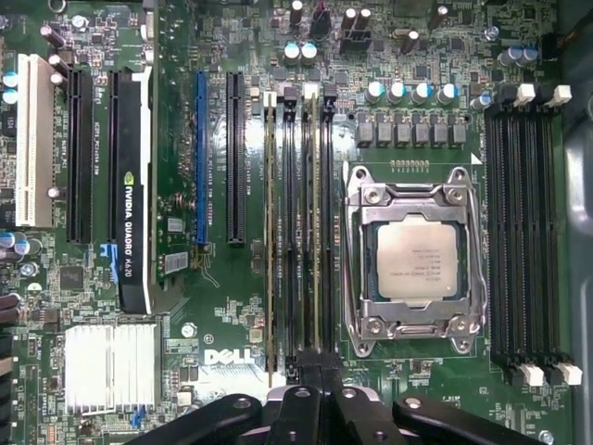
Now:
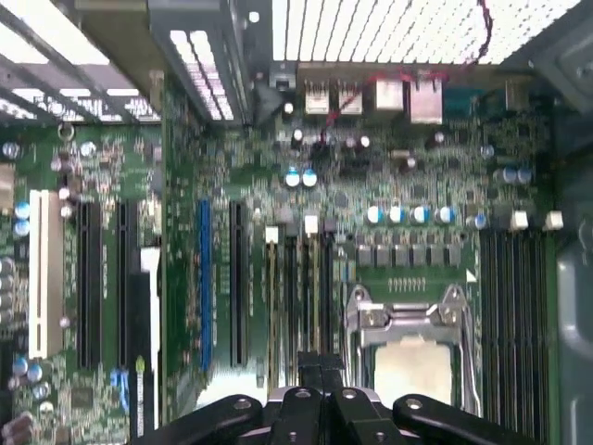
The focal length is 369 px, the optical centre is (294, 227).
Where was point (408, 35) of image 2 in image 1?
out of view
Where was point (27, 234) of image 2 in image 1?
[15, 102]
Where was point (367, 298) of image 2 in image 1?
[368, 178]
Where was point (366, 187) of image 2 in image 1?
[367, 66]
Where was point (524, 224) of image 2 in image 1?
[531, 95]
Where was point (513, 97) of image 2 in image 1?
out of view
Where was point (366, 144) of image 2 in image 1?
[367, 15]
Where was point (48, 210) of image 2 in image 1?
[37, 75]
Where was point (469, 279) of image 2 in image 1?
[474, 162]
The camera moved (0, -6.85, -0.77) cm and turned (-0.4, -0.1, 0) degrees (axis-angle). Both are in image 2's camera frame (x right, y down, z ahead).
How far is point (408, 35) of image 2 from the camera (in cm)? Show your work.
Same point in image 1: out of view, so can't triangulate
Depth ≈ 15.2 cm
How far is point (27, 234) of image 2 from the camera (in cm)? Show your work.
Same point in image 1: (15, 102)
Lens distortion: small
Without the rotation = (15, 102) rotated by (0.4, 0.1, 0) degrees = (15, 99)
Parallax in y = 99 − 234 = -135 px
Pixels from centre = 99 − 227 = -128 px
Depth = (focal length × move down − pixels from centre × move ahead) ÷ parallax = (369 × (-6.85) − (-128) × (-0.77)) ÷ (-135) = (-2527.65 − 98.56) ÷ (-135) = -2626.21 ÷ (-135) = 19.5 cm
